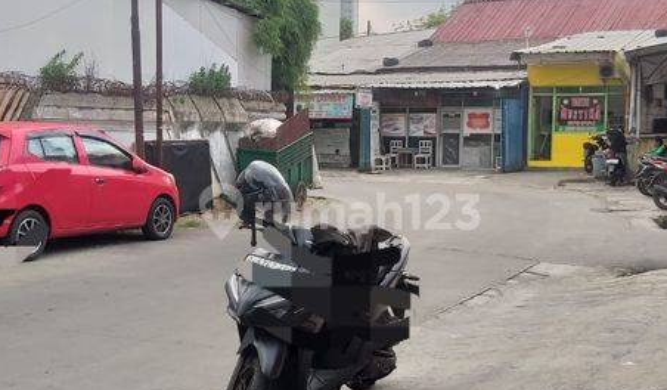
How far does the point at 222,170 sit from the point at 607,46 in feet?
44.6

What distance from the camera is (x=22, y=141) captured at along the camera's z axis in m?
11.1

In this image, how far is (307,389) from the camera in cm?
503

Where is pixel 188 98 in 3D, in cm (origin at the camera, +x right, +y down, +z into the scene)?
(-285, -189, 1813)

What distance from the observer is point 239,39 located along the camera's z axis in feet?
73.0

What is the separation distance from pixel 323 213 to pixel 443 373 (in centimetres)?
1045

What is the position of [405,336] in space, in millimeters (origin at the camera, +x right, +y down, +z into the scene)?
(447, 881, 5744)

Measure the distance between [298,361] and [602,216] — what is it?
1257 centimetres

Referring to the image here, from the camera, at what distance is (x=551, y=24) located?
34190 millimetres

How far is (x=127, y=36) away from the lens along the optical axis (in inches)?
710

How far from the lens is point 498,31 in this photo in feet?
116

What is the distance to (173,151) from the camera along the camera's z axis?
1572 centimetres

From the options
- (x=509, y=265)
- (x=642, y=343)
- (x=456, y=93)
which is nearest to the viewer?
(x=642, y=343)

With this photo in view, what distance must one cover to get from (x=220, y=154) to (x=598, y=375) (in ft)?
44.0

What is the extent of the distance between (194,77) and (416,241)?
7124 mm

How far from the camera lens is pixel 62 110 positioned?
15.0 m

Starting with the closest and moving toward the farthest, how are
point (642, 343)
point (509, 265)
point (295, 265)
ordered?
point (295, 265) → point (642, 343) → point (509, 265)

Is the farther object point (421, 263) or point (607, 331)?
point (421, 263)

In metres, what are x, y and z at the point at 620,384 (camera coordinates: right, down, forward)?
(1.71, 1.13, 5.46)

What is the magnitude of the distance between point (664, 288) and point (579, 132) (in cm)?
2075

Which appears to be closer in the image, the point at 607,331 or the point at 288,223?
the point at 288,223

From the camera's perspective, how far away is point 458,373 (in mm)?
6438

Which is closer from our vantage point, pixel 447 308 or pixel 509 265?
pixel 447 308
